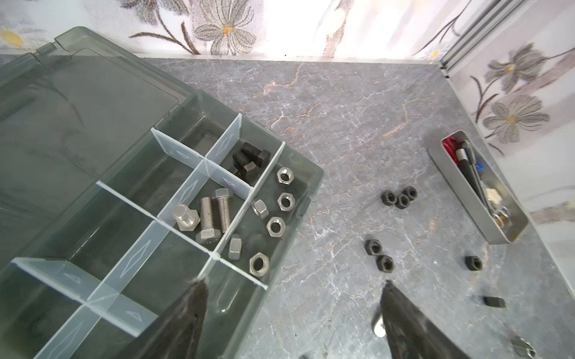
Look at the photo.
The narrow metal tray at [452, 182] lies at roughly 38cm from the camera.
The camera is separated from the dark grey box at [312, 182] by 28cm.
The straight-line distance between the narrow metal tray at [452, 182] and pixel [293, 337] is 37cm.
